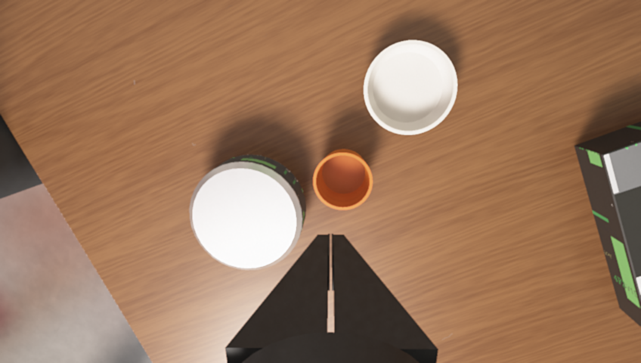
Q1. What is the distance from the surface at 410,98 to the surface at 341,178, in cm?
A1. 7.9

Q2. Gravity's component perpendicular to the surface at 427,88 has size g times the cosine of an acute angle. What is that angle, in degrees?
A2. 0

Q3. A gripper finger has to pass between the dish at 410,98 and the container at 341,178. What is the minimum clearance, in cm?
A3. 2.7

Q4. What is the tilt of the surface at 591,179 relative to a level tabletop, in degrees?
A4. 90

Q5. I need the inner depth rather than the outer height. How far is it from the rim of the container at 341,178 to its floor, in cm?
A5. 2.6

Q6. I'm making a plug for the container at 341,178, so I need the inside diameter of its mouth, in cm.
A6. 3.8

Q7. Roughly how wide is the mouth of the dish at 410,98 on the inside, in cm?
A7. 5.9

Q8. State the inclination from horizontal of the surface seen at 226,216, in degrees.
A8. 0

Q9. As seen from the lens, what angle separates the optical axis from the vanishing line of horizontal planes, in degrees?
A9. 75

